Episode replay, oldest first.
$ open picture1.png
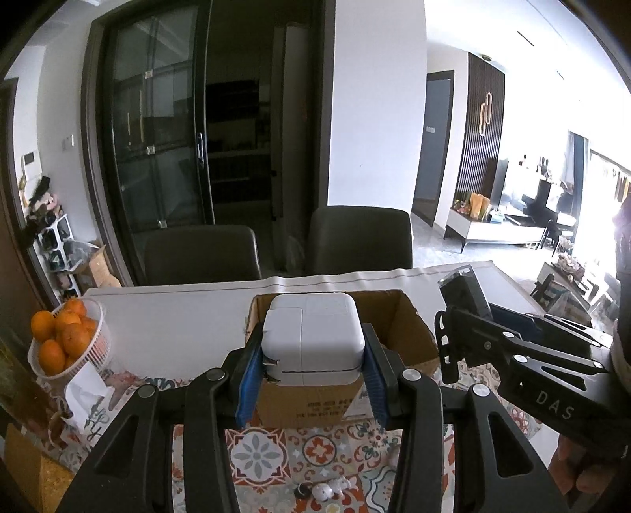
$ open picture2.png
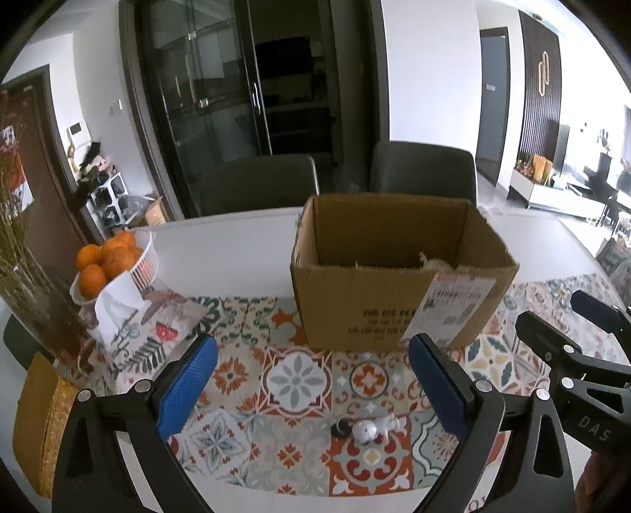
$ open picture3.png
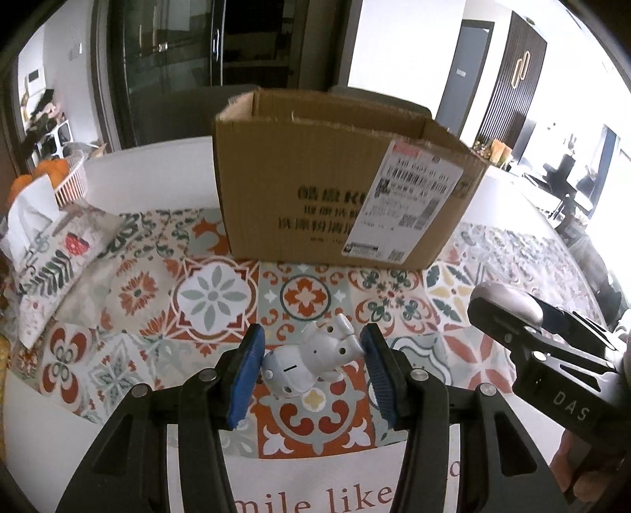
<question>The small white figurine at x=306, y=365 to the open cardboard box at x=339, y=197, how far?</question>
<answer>138 mm</answer>
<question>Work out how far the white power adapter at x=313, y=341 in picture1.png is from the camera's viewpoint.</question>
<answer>95 mm</answer>
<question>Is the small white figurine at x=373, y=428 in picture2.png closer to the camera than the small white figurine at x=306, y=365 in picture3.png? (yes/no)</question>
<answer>No</answer>
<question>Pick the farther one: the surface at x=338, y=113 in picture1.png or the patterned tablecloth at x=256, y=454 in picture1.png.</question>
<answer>The surface at x=338, y=113 in picture1.png</answer>
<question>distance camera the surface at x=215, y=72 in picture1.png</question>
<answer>2104 mm</answer>
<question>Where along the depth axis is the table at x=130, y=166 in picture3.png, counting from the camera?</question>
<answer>385 mm</answer>
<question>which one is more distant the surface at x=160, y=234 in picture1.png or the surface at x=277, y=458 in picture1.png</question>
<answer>The surface at x=160, y=234 in picture1.png</answer>
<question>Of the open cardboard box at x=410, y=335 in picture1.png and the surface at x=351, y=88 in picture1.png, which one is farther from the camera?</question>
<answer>The surface at x=351, y=88 in picture1.png</answer>
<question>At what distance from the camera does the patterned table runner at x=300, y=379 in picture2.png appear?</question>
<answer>288 mm</answer>
